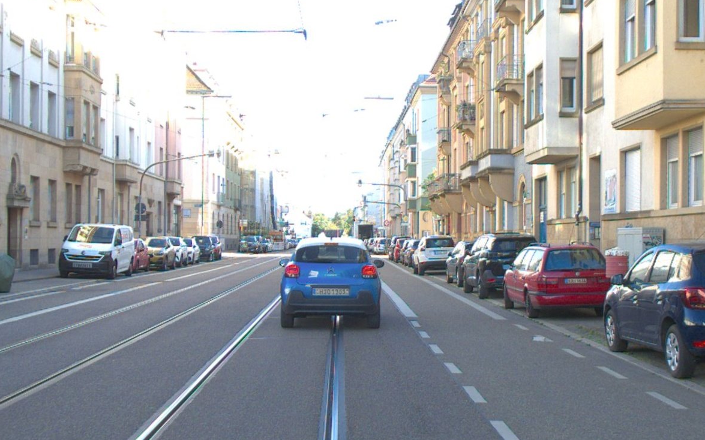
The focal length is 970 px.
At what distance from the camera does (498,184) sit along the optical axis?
1684 inches

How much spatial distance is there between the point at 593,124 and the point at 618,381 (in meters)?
19.8

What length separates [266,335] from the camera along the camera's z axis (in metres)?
14.9

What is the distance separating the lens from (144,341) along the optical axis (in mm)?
14199

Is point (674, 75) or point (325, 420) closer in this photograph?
point (325, 420)

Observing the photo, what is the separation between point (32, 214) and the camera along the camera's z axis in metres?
39.4

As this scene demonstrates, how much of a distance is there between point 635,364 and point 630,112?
11.0 meters

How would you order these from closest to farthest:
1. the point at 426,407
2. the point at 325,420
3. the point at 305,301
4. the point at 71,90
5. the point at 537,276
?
the point at 325,420 < the point at 426,407 < the point at 305,301 < the point at 537,276 < the point at 71,90

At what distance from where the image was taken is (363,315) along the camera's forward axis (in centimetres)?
1608

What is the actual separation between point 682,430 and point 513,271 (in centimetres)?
1343

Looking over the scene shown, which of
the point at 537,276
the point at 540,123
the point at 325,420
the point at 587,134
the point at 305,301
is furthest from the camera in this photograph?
the point at 540,123

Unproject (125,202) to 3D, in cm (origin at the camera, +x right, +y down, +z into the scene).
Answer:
(-1298, -93, 5582)

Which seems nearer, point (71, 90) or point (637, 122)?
point (637, 122)

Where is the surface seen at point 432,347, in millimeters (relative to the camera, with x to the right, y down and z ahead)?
(1133, 1726, 13665)

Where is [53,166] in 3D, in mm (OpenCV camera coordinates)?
(-12800, -2148, 41724)

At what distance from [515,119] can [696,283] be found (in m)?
32.3

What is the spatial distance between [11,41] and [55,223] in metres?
8.63

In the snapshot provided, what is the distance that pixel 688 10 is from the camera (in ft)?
76.4

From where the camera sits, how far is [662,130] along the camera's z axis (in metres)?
23.1

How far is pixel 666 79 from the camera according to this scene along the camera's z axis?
20.0 metres

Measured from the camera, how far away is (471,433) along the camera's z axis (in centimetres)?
762

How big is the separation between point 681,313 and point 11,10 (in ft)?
104

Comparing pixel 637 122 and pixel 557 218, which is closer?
pixel 637 122
